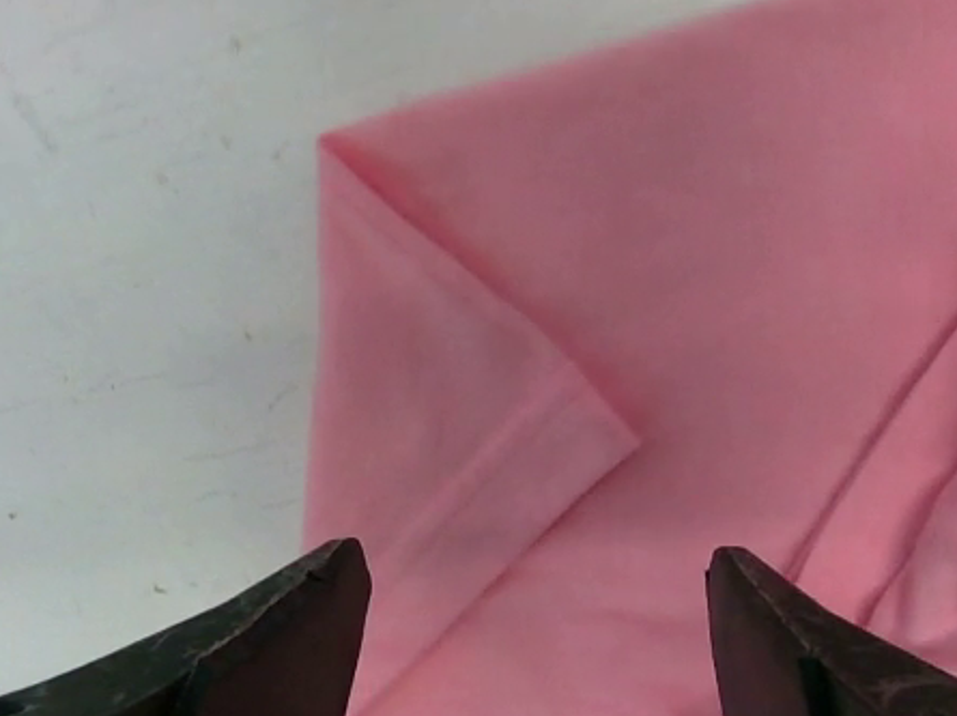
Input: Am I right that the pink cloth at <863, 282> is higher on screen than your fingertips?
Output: yep
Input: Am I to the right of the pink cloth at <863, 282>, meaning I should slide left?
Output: nope
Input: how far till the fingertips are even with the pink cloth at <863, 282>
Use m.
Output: 0.046
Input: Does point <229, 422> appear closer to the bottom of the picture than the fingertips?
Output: nope
